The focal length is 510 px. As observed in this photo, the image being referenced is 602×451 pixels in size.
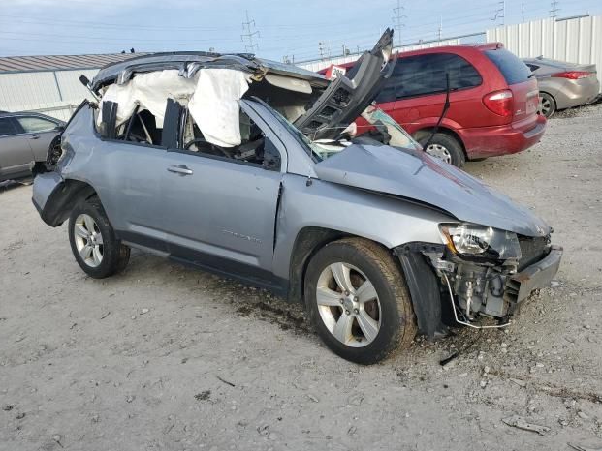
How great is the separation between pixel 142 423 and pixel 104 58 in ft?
120

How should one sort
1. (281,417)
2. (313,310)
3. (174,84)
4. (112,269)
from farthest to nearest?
(112,269) → (174,84) → (313,310) → (281,417)

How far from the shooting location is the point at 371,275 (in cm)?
291

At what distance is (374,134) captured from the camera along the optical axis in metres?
4.37

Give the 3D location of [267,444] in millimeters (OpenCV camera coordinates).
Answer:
(-170, 1103, 2540)

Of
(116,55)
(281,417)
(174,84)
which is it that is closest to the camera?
(281,417)

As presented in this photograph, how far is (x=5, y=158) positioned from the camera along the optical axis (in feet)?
34.4

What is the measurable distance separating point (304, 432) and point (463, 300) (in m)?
1.14

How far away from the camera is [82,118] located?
4916 mm

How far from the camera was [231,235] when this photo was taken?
11.8ft

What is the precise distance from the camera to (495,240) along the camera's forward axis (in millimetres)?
2848

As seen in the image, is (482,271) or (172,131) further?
(172,131)

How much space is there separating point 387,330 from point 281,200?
1060 mm

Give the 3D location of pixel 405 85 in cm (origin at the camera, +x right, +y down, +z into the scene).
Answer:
(154, -206, 744)

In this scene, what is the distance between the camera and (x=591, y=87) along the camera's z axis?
1194cm

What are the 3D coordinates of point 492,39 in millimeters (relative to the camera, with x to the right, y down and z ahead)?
(6248, -6074, 16435)

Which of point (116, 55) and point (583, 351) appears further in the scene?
point (116, 55)

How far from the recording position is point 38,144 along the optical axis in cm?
1102

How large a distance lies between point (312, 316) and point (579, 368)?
1.59 meters

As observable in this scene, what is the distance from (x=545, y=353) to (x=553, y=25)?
15.1 meters

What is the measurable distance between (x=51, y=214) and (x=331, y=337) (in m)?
3.41

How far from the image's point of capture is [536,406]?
2635 mm

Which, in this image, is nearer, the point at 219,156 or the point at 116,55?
the point at 219,156
